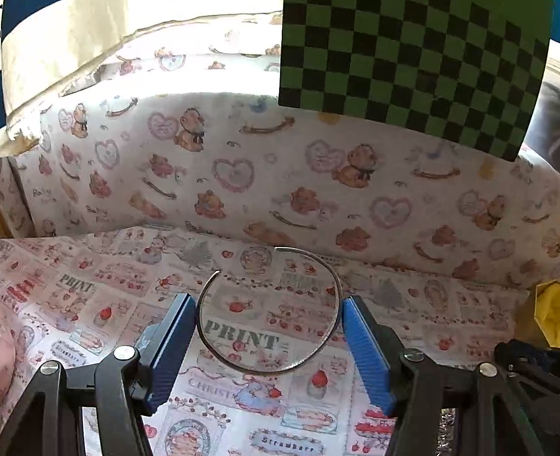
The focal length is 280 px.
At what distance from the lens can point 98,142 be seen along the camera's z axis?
0.714 ft

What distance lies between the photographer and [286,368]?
0.168 meters

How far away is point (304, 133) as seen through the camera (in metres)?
0.188

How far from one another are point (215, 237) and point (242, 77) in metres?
0.153

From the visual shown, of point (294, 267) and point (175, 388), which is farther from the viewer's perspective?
point (294, 267)

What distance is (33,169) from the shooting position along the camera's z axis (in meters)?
0.258

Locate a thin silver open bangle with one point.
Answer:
(249, 366)

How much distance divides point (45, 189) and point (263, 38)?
34.4cm

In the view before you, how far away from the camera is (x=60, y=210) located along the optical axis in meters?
0.298

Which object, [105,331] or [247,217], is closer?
[105,331]

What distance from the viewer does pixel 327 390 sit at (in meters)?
0.159

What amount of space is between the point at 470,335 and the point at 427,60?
0.222m

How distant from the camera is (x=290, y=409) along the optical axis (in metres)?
0.146

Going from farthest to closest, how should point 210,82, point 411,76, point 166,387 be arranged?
point 210,82 > point 411,76 > point 166,387

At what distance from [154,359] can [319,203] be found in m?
0.179

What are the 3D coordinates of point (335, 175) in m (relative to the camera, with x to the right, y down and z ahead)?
(0.043, -0.039, 0.204)

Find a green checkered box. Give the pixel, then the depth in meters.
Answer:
(411, 30), 0.110 meters

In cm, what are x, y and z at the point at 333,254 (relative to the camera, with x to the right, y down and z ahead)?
(5.0, 2.4, 25.6)

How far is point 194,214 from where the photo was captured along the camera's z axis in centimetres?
25.6
